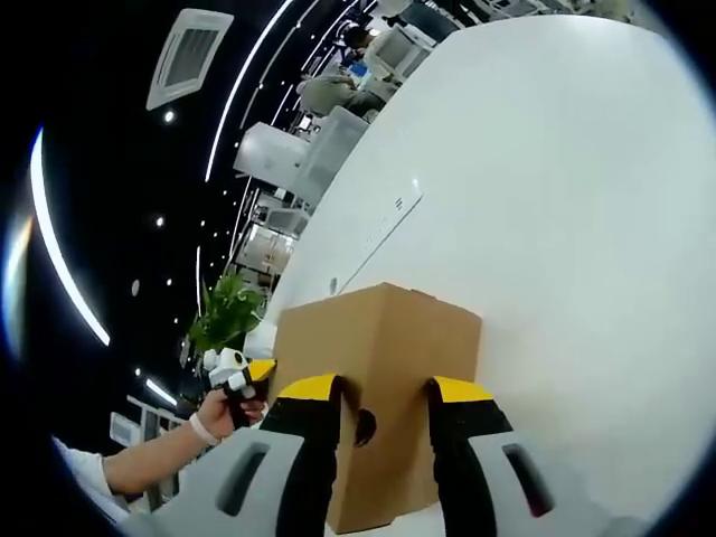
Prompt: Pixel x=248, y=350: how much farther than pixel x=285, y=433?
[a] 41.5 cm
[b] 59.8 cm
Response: b

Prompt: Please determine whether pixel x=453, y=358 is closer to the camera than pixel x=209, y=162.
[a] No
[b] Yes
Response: b

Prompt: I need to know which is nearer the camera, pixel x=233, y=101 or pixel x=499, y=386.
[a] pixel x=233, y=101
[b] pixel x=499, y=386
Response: b

